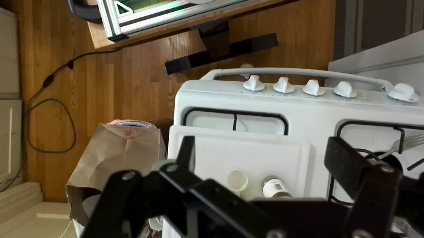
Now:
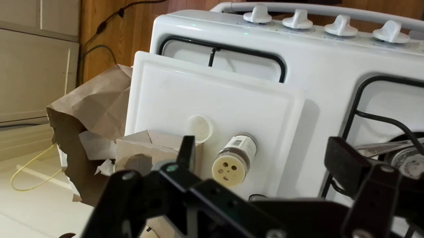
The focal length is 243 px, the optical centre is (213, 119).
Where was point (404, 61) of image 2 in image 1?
[362, 111]
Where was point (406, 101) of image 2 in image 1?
[367, 135]
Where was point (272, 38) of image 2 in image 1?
[274, 103]
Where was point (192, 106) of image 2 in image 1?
[227, 163]
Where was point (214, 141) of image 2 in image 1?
[249, 187]
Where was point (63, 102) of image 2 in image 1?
[78, 176]
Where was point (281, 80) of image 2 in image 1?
[285, 133]
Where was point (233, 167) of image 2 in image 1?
hidden
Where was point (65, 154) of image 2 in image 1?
[82, 227]
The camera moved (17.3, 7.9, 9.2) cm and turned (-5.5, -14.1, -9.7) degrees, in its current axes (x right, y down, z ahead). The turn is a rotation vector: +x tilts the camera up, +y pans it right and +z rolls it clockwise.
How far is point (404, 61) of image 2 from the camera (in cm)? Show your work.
In image 1: (362, 111)
Lens distortion: small
With the camera's turn undone = (362, 111) rotated by (5.5, 14.1, 9.7) degrees = (463, 120)
Parallax in x = 463 − 404 = 59 px
Pixels from centre = 463 − 213 = 250 px
Depth = (focal length × move right − pixels from centre × move ahead) / parallax = (243 × 17.3 − 250 × 9.2) / 59 = (4203.9 − 2300) / 59 = 1903.9 / 59 = 32.3 cm
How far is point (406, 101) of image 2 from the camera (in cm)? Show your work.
In image 1: (367, 135)
Lens distortion: small
With the camera's turn undone = (367, 135) rotated by (5.5, 14.1, 9.7) degrees = (462, 150)
Parallax in x = 462 − 406 = 56 px
Pixels from centre = 462 − 213 = 249 px
Depth = (focal length × move right − pixels from centre × move ahead) / parallax = (243 × 17.3 − 249 × 9.2) / 56 = (4203.9 − 2290.8) / 56 = 1913.1 / 56 = 34.2 cm
